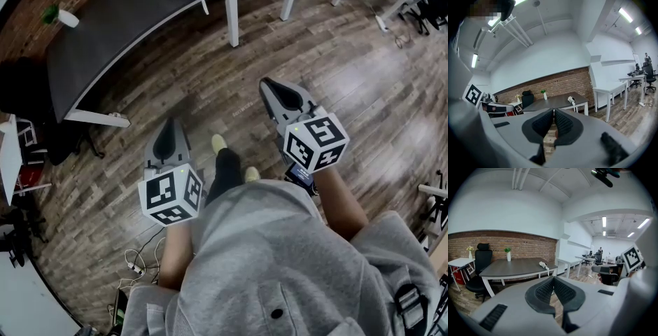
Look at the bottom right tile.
the green plant at column 508, row 255 vs the red brick wall at column 513, row 243 nearer - the green plant
the point at column 525, row 245 vs the point at column 595, row 259 nearer - the point at column 525, row 245
the point at column 549, row 255 vs the point at column 595, row 248 nearer - the point at column 549, row 255
